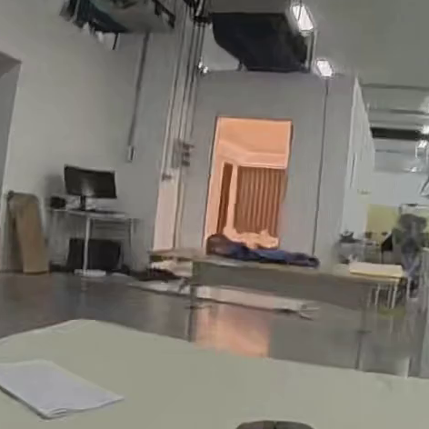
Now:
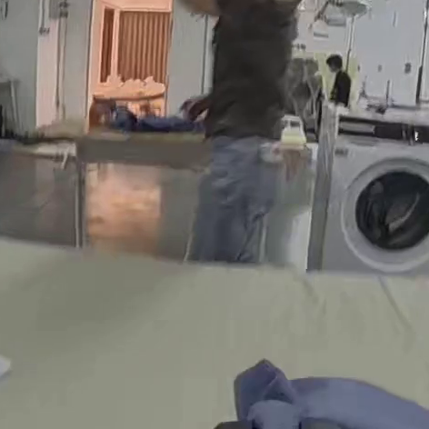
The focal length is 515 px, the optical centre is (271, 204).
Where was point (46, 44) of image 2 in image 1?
[168, 190]
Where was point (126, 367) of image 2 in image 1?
[219, 415]
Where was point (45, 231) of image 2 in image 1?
hidden
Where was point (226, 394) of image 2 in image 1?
out of view
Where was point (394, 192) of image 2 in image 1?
out of view
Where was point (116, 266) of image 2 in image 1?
[220, 356]
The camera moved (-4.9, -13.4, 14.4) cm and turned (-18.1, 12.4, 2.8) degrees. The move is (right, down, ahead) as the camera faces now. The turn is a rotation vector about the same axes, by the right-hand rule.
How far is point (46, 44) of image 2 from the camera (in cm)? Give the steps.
Same point in image 1: (168, 190)
Lens distortion: too large to triangulate
Estimated depth ≈ 604.8 cm
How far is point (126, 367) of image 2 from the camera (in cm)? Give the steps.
Same point in image 1: (219, 415)
Lens distortion: too large to triangulate
Estimated depth ≈ 67.6 cm
